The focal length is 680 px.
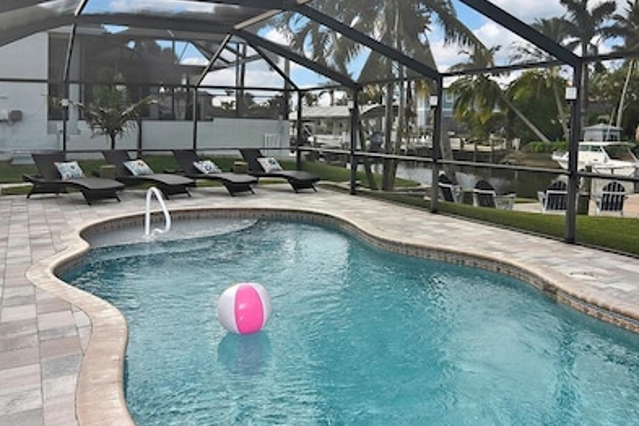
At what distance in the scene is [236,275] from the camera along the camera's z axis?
7961 millimetres

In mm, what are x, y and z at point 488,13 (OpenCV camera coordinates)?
(2116, -2478, 8507)

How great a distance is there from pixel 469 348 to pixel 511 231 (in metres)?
5.05

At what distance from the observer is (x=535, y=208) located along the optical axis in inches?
583

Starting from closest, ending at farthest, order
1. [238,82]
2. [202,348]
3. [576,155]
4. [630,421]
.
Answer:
[630,421]
[202,348]
[576,155]
[238,82]

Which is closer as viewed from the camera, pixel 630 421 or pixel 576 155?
pixel 630 421

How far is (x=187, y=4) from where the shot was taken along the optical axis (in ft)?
38.4

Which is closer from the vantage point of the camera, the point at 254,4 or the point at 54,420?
the point at 54,420

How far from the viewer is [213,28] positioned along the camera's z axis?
44.6 feet

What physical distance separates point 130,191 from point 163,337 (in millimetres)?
9481

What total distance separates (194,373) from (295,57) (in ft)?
34.1

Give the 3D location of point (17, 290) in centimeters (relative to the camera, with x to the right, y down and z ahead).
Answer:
(-261, 68, 608)

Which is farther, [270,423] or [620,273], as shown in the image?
[620,273]

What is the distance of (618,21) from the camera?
34976mm

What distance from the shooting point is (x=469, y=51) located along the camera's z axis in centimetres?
1926

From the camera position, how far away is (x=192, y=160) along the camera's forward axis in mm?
15052

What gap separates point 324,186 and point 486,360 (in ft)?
38.1

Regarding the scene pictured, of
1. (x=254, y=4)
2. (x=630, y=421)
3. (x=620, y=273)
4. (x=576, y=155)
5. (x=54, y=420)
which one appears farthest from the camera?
(x=254, y=4)

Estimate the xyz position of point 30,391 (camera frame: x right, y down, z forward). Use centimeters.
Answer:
(-156, 97, 375)

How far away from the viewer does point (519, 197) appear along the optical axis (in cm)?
1824

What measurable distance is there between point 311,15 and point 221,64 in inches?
230

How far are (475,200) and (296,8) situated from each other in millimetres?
5409

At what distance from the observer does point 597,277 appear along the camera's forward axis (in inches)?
272
